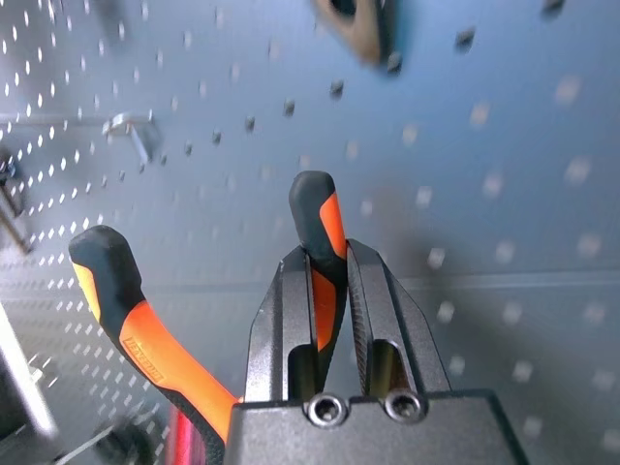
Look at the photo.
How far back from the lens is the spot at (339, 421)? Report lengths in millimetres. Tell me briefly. About 62 mm from the camera.
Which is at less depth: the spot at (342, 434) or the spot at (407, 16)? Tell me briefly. That would be the spot at (342, 434).
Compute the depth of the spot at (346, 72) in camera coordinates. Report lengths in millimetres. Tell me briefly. 179 mm from the camera.
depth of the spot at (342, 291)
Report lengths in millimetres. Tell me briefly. The depth is 123 mm.
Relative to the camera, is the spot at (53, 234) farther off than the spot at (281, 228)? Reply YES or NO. YES
